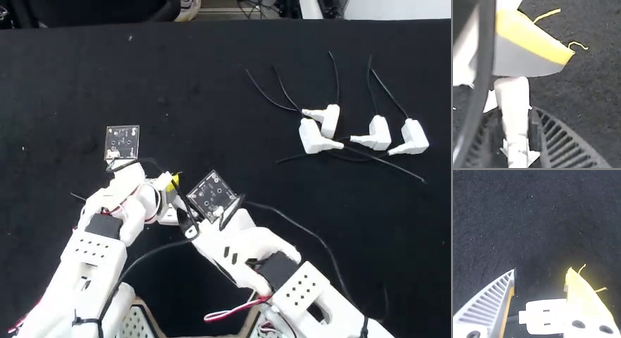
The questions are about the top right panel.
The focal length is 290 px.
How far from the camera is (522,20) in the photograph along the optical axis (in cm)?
10.8

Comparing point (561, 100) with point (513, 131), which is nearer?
point (513, 131)

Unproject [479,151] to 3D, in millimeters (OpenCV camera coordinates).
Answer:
(-20, 24, 100)

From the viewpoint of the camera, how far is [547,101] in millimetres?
203

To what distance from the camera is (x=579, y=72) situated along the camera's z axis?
8.41 inches

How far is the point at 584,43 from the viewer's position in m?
0.224

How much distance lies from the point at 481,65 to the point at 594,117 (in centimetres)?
12.0

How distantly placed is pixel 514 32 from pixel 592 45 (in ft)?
0.426

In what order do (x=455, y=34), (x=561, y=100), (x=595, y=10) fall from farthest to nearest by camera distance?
(x=595, y=10) > (x=561, y=100) > (x=455, y=34)

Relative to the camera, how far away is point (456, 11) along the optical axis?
90mm

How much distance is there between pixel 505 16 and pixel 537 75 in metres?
0.033

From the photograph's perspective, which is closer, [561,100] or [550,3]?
[561,100]

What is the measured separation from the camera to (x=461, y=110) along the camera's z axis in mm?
200

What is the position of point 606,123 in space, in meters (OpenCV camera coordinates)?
(0.047, 0.027, 0.197)

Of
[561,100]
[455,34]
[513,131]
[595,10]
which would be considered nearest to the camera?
[455,34]

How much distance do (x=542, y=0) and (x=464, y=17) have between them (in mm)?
159

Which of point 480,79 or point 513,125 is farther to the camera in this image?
point 513,125

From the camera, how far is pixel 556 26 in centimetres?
23.0

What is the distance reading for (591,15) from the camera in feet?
0.773

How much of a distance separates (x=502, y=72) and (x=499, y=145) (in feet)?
0.098

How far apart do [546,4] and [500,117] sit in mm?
144

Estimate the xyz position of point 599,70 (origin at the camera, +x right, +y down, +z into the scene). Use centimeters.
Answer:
(4.7, -1.0, 21.5)

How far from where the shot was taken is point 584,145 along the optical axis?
0.331 feet
